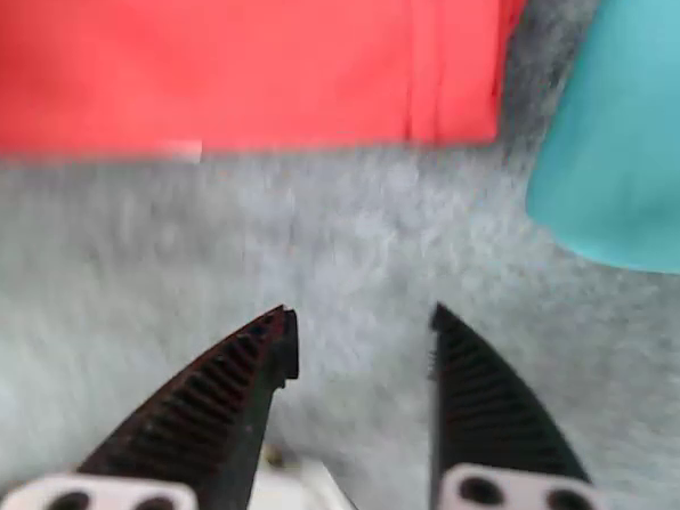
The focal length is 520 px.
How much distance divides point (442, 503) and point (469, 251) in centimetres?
10.9

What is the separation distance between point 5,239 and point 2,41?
0.075m

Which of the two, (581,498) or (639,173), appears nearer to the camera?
(581,498)

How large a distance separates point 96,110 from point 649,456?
0.254 meters

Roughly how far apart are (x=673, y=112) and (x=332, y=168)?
0.287ft

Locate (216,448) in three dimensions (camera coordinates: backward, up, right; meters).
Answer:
(-0.088, -0.033, -0.021)

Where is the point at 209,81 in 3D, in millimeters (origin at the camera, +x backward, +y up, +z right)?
(-143, 48, -36)

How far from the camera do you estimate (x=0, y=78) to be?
0.474ft

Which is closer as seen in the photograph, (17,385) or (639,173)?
(639,173)

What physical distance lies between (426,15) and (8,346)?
0.206 meters

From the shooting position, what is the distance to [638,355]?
0.194 m

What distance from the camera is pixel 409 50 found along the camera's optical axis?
0.429 ft

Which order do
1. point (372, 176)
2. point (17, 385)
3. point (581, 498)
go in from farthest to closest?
point (17, 385), point (372, 176), point (581, 498)

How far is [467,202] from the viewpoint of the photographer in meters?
0.162

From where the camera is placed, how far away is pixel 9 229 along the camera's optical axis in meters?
0.182

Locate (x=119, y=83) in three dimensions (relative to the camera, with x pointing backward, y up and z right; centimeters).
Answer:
(-14.4, 4.8, -6.2)

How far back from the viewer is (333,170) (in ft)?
0.520

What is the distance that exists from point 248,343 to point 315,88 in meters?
0.070

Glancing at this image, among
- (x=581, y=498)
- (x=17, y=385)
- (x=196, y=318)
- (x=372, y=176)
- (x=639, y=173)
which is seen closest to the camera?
(x=581, y=498)

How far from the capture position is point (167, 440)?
0.287 feet

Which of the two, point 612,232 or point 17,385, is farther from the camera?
point 17,385

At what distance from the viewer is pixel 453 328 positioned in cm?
12.1

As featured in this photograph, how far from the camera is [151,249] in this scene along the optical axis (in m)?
0.182
